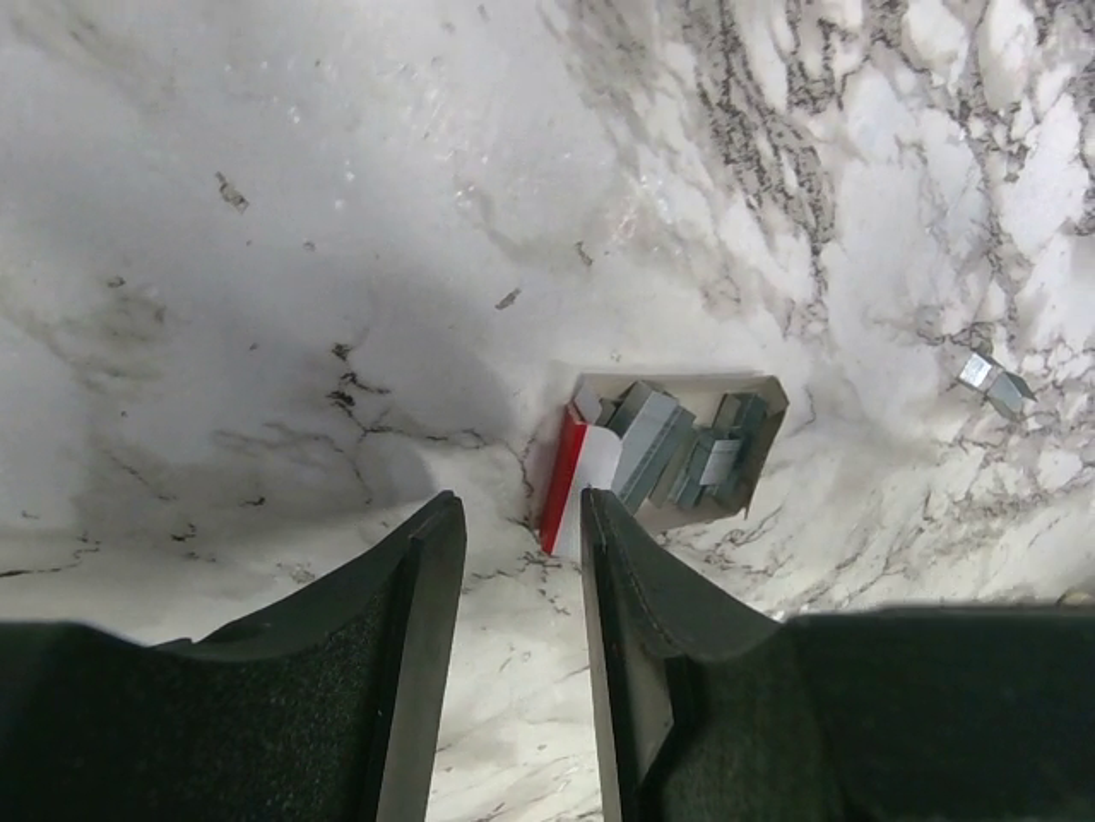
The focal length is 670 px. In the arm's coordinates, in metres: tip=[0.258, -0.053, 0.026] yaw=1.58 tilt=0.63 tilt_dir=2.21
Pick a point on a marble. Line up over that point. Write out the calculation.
Marble: pixel (325, 247)
Where the gripper would land: (491, 471)
Offset right in the picture: about -0.030 m
Offset up in the picture: about 0.058 m
Picture right, in the arm's axes = (cos(yaw), sin(yaw)) = (cos(1.58), sin(1.58)) = (-0.009, 1.000)
Picture up, in the arm's axes = (-sin(yaw), cos(yaw)) = (-1.000, -0.009)
Move = offset right * picture right + offset up * picture up = -0.030 * (-0.009, 1.000) + 0.058 * (-1.000, -0.009) = (-0.058, -0.031) m
Goal = tip + move = (0.258, -0.053) + (-0.058, -0.031) = (0.200, -0.084) m
Distance to move = sqrt((-0.058)^2 + (-0.031)^2) = 0.066 m
Lined up to begin with (within 0.02 m)? 0.066 >= 0.02, so no
